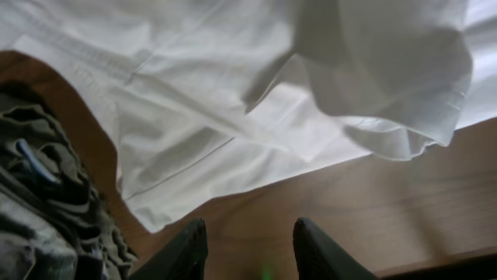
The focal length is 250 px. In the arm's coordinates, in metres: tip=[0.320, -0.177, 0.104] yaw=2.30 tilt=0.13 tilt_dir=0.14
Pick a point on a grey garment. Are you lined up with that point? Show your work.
Grey garment: pixel (45, 182)
Going straight down, the gripper lands at: (259, 115)
Gap right in the picture ≈ -0.191 m
Gap up in the picture ≈ -0.076 m
Picture right, in the arm's axes = (cos(yaw), sin(yaw)) = (cos(2.30), sin(2.30)) = (-0.666, 0.746)
Picture up, in the arm's axes = (-sin(yaw), cos(yaw)) = (-0.746, -0.666)
Move = gap right × picture right + gap up × picture up = -0.191 × (-0.666, 0.746) + (-0.076) × (-0.746, -0.666) = (0.184, -0.092) m
Goal = tip + move = (0.320, -0.177) + (0.184, -0.092) = (0.504, -0.269) m
Distance to move = √(0.184² + (-0.092)²) = 0.206 m
Lined up (within 0.02 m)? 0.206 ≥ 0.02, so no
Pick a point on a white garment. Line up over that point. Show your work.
White garment: pixel (204, 78)
Going straight down, the gripper lands at: (259, 115)
Gap right in the picture ≈ -0.039 m
Gap up in the picture ≈ 0.023 m
Picture right, in the arm's axes = (cos(yaw), sin(yaw)) = (cos(2.30), sin(2.30)) = (-0.666, 0.746)
Picture up, in the arm's axes = (-sin(yaw), cos(yaw)) = (-0.746, -0.666)
Move = gap right × picture right + gap up × picture up = -0.039 × (-0.666, 0.746) + 0.023 × (-0.746, -0.666) = (0.009, -0.044) m
Goal = tip + move = (0.320, -0.177) + (0.009, -0.044) = (0.329, -0.221) m
Distance to move = √(0.009² + (-0.044)²) = 0.045 m
Lined up before the move (within 0.02 m)? 0.045 ≥ 0.02, so no
